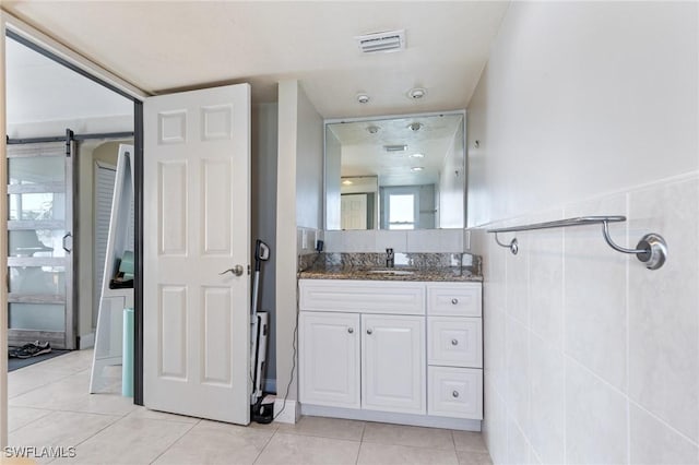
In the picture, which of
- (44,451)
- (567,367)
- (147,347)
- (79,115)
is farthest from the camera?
(79,115)

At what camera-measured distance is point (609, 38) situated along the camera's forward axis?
0.76m

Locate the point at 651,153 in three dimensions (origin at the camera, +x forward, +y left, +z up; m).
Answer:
(0.63, -0.60, 0.16)

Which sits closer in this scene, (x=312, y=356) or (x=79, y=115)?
(x=312, y=356)

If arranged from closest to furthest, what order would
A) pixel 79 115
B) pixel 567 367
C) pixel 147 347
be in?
1. pixel 567 367
2. pixel 147 347
3. pixel 79 115

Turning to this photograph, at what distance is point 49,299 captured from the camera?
11.4ft

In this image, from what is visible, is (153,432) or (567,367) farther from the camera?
(153,432)

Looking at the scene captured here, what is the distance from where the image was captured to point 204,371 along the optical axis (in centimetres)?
215

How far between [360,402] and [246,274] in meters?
1.11

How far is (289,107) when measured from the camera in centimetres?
218

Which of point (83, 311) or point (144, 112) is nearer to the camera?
point (144, 112)

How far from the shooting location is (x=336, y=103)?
251 centimetres

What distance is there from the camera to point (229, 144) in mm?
2139

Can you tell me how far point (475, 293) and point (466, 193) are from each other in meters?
0.90

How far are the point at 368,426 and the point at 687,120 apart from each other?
2141 mm

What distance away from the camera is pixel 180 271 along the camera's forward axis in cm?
221

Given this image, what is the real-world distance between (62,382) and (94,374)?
0.43 m

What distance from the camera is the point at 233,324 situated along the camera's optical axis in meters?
2.10

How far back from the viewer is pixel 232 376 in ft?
6.87

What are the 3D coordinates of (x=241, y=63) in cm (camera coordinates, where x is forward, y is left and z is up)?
(198, 67, 105)

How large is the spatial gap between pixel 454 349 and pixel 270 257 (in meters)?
1.51

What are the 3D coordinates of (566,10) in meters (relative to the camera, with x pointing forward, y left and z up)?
(0.95, -0.65, 0.66)

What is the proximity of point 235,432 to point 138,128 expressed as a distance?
2.22m
